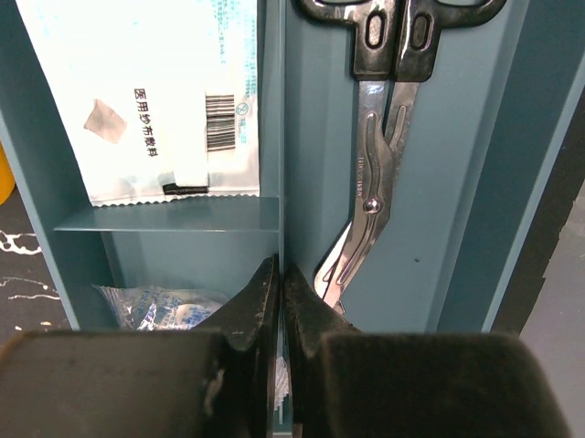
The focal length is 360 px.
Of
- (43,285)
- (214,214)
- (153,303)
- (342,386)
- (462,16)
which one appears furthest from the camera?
(43,285)

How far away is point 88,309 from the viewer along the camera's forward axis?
0.572ft

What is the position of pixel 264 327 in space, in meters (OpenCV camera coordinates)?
(-0.005, 0.024, 0.081)

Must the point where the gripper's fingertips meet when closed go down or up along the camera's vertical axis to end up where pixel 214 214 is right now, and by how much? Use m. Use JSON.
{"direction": "up", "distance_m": 0.022}

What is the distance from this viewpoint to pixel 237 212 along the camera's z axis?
0.16m

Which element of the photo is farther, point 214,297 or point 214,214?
point 214,297

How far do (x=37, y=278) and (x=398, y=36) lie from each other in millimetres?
272

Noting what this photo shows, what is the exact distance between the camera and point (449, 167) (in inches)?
6.00

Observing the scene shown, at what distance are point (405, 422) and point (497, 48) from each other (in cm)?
14.6

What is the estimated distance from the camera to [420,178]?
0.510 ft

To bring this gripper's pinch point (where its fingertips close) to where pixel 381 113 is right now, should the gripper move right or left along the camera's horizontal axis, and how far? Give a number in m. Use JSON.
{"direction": "right", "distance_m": 0.039}

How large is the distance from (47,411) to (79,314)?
16.1 cm

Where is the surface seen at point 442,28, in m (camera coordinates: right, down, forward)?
(0.055, -0.068, 0.124)

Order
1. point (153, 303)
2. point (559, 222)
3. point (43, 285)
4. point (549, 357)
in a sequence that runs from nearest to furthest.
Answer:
1. point (153, 303)
2. point (559, 222)
3. point (43, 285)
4. point (549, 357)

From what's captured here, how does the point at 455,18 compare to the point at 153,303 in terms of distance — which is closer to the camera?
the point at 455,18

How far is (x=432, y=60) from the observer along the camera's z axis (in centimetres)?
12.8

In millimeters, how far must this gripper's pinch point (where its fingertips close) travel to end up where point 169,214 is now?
56

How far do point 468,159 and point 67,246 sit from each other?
0.18 metres

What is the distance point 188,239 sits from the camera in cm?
18.8

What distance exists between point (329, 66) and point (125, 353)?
0.13 meters

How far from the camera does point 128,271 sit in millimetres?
197

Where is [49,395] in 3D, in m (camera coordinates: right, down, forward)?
(-0.020, 0.015, 0.030)

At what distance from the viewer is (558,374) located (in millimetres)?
301

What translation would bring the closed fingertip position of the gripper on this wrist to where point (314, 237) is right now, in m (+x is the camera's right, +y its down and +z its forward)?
(0.015, -0.011, 0.019)

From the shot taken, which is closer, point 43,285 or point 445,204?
point 445,204

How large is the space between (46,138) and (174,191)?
5.5cm

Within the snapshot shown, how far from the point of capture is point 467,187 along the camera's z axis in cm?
15.6
